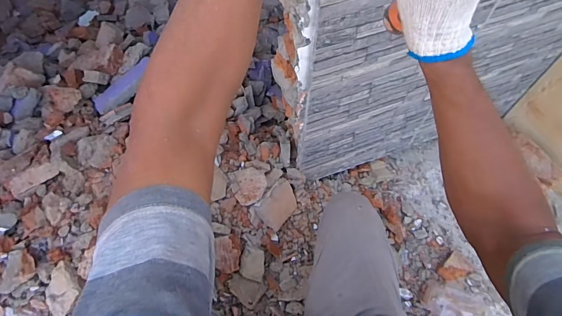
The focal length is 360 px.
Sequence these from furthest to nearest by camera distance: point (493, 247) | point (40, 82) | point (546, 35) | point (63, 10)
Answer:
point (63, 10), point (40, 82), point (546, 35), point (493, 247)

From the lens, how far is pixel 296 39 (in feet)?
2.015

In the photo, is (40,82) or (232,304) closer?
(232,304)

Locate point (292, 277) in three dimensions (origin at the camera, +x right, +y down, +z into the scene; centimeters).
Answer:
(2.8, 28.7, 88.4)

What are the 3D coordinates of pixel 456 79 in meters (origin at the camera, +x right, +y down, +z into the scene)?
(0.166, -0.074, 0.342)

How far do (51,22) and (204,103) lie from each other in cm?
141.6

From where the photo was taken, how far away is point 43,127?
87.0 cm

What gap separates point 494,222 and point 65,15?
1607 millimetres

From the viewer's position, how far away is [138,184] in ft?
0.830

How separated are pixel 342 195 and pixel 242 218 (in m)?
0.257

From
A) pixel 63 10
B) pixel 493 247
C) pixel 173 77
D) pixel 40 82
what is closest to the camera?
pixel 173 77

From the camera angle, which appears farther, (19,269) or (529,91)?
(529,91)

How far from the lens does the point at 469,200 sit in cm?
40.0

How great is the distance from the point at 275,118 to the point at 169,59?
2.723 feet

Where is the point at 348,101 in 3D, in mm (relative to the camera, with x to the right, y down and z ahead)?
(149, -127, 804)

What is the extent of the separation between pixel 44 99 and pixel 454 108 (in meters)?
1.018

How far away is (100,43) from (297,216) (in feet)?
2.740

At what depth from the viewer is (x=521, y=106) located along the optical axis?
114.1 centimetres

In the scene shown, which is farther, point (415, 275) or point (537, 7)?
point (415, 275)

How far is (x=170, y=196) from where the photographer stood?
245 mm

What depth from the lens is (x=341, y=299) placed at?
684 millimetres

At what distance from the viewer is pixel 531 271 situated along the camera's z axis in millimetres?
342

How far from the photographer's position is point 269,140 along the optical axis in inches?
41.15
